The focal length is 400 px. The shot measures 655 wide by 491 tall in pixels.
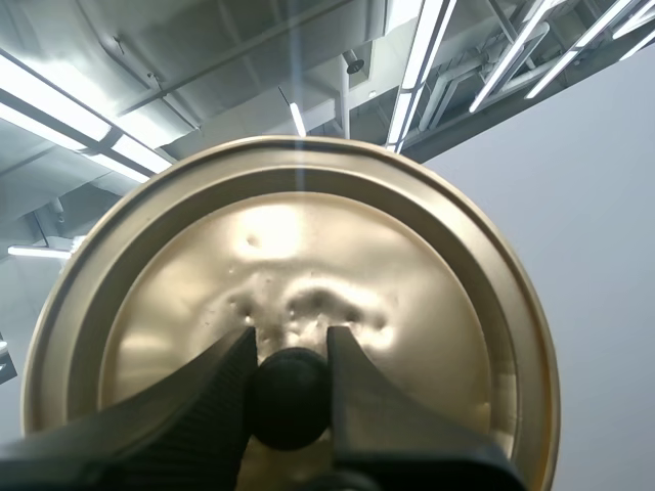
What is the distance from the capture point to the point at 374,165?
0.488 feet

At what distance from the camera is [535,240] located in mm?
501

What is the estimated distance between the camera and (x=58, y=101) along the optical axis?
3.415 ft

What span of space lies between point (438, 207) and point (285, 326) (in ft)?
0.23

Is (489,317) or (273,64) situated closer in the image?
(489,317)

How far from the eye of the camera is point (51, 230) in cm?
319.3

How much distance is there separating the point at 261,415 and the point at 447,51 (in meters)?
3.71

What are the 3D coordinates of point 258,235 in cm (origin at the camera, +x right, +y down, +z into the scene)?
(-2.8, -0.3, 14.8)

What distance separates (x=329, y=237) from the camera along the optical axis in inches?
5.81

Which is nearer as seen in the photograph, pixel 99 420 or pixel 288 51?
pixel 99 420

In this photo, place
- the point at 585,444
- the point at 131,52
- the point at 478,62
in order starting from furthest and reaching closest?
the point at 478,62, the point at 131,52, the point at 585,444

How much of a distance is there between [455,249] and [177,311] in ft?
0.34

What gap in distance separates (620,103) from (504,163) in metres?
0.16

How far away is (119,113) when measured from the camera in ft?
7.70

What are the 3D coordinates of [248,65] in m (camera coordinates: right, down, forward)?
(-0.514, -1.061, 2.351)

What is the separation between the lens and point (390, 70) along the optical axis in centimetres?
328.0

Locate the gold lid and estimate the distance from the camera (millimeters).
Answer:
[298,297], 142 millimeters

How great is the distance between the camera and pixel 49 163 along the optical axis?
243.2 cm
